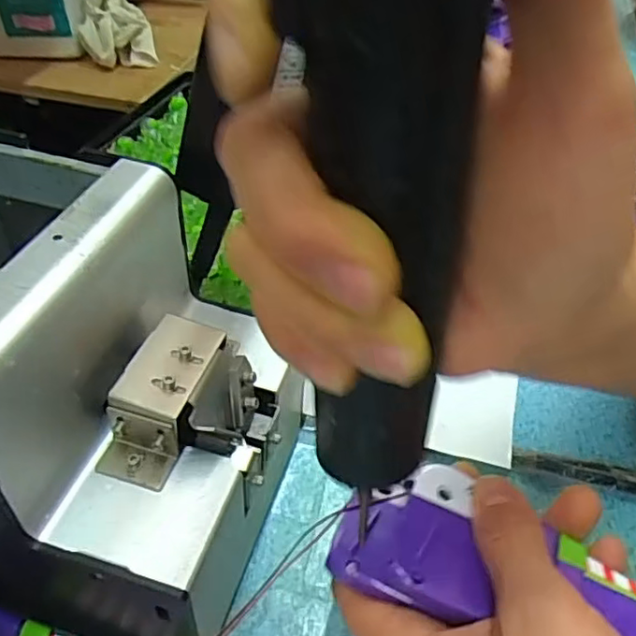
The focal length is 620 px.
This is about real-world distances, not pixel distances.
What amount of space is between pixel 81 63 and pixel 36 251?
15.56 inches

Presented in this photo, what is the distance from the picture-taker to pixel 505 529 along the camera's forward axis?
0.20 metres

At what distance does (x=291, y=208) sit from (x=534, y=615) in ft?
0.43

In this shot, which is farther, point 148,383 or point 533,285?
point 148,383

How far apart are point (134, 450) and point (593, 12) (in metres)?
0.19

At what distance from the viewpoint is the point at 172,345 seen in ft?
0.74

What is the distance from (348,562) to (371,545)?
0.036 feet

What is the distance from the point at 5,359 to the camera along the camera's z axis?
0.551ft

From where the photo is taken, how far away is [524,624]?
168mm

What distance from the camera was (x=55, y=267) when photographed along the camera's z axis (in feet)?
0.63

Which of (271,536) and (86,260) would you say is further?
(271,536)

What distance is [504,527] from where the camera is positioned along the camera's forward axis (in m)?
0.20

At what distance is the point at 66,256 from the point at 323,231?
111 millimetres

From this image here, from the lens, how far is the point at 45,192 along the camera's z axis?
255 mm

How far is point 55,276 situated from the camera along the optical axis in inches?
7.44

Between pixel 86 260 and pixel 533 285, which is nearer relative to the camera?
pixel 533 285

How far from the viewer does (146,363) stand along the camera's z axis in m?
0.22

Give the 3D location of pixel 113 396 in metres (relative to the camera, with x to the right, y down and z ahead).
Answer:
(-0.069, 0.026, 0.208)

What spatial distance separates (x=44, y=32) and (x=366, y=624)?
0.51 meters

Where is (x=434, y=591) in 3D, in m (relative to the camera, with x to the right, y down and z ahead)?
(0.038, 0.089, 0.199)

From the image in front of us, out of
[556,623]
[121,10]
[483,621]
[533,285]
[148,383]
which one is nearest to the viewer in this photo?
[533,285]

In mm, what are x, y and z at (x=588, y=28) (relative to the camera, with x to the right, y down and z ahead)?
(50, -53, 114)

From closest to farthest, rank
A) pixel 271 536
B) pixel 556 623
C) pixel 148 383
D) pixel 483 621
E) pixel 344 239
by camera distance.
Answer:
pixel 344 239
pixel 556 623
pixel 483 621
pixel 148 383
pixel 271 536
